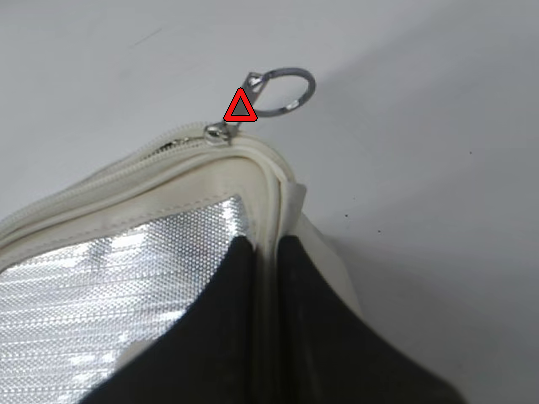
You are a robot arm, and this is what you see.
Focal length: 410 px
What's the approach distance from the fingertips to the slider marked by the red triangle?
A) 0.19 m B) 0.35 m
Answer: A
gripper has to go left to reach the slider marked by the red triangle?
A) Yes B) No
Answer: A
